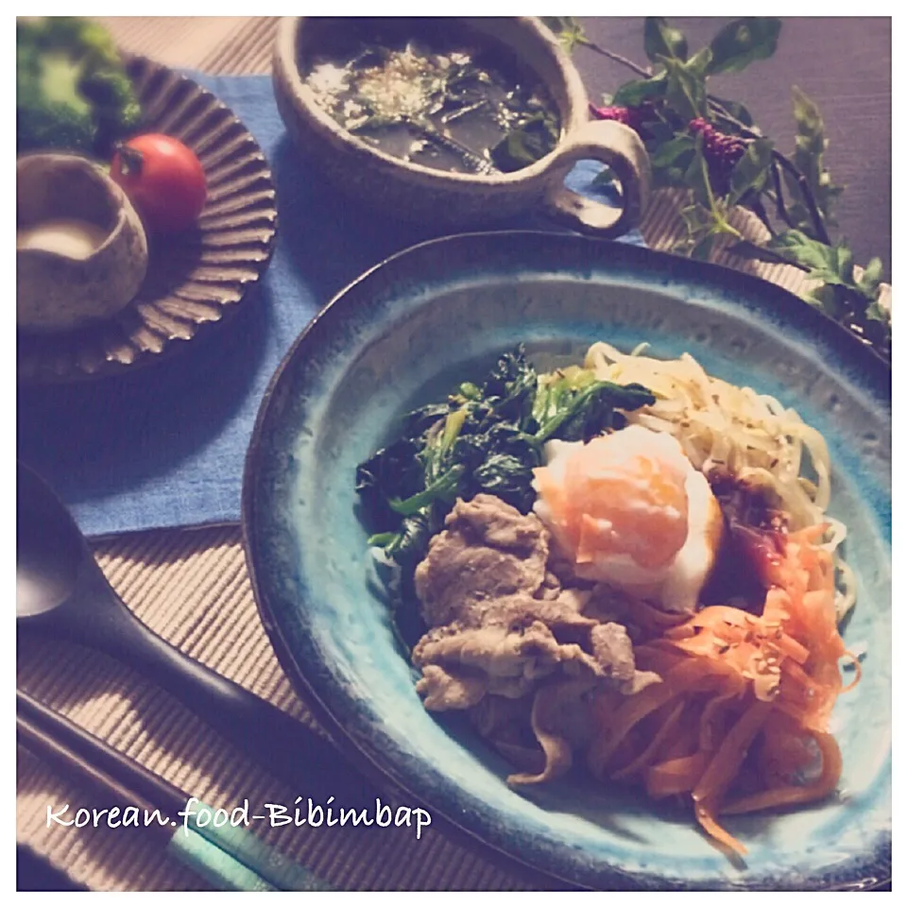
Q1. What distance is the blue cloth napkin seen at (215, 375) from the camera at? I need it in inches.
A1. Roughly 19.6 inches

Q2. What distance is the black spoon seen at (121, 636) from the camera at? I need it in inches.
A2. Roughly 17.2 inches

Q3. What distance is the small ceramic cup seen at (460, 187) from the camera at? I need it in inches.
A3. Roughly 20.7 inches

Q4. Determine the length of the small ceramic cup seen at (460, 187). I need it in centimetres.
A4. Roughly 14.2 centimetres

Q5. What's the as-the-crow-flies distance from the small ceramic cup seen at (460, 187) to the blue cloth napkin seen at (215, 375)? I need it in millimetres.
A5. Roughly 114 millimetres

